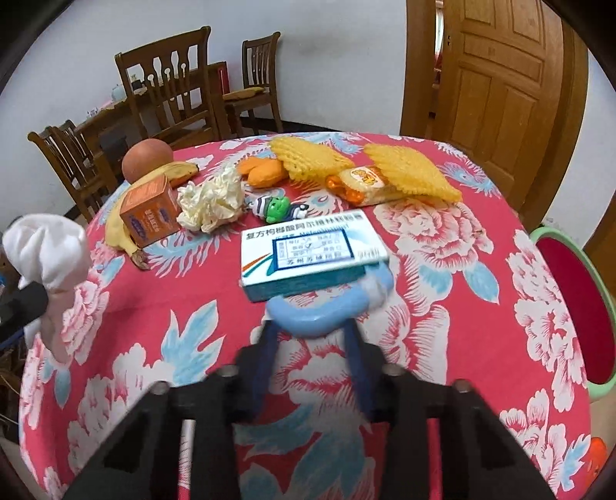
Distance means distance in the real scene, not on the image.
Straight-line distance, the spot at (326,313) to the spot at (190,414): 9 cm.
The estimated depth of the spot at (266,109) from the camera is 165 cm.
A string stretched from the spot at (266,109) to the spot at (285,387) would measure 211 cm.
